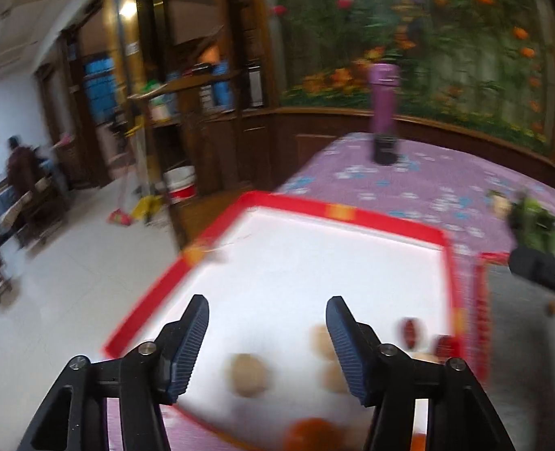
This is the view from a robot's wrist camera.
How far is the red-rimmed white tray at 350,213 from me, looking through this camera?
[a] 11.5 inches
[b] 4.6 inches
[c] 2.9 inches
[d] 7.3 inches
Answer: a
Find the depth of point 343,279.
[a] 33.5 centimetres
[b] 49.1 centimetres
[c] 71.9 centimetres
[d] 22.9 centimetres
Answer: d
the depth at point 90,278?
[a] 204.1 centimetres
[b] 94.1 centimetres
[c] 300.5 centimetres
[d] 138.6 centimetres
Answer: d
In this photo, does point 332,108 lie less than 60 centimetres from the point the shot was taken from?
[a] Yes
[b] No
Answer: b
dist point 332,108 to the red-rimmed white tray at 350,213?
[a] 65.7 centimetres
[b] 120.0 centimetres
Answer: b
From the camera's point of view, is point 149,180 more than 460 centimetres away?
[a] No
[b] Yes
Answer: a
